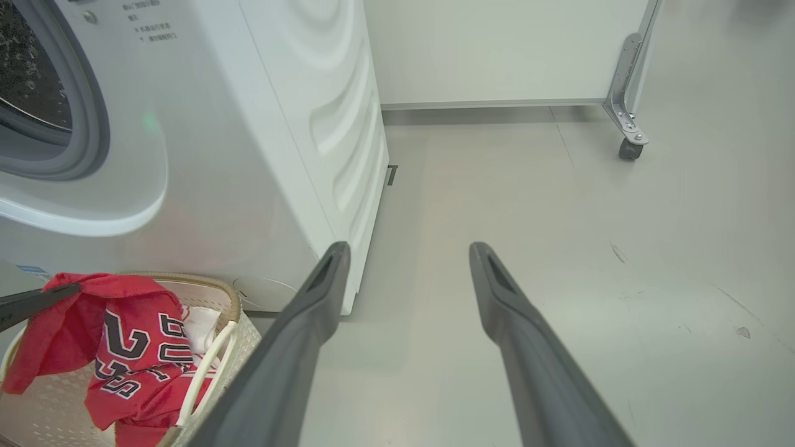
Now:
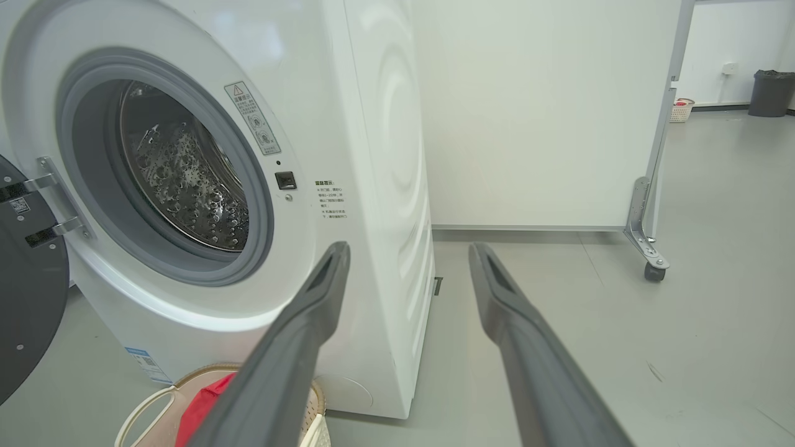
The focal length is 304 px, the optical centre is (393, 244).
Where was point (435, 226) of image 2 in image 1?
[385, 105]
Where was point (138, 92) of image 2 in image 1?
out of view
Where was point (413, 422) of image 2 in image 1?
[358, 316]
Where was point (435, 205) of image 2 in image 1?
[383, 78]
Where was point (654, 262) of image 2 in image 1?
[633, 138]
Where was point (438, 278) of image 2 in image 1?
[393, 166]
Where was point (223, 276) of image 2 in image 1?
[64, 166]
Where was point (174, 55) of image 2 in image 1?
out of view
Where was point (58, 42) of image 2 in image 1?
out of view
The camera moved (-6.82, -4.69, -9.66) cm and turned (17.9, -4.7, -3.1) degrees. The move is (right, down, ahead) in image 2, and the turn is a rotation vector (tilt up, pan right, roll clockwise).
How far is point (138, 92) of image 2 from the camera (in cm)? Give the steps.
Same point in image 1: out of view, so can't triangulate
Estimated depth ≈ 44.7 cm
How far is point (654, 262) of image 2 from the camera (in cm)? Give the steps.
Same point in image 1: (633, 138)
Lens distortion: too large to triangulate
Estimated depth ≈ 74.8 cm
